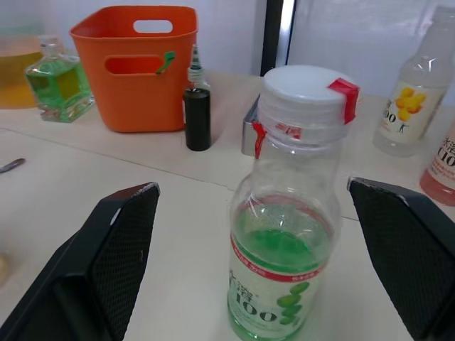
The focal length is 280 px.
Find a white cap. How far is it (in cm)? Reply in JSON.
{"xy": [301, 111], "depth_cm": 9.8}
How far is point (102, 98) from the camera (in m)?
0.402
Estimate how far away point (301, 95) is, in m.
0.096
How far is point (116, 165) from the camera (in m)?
0.380
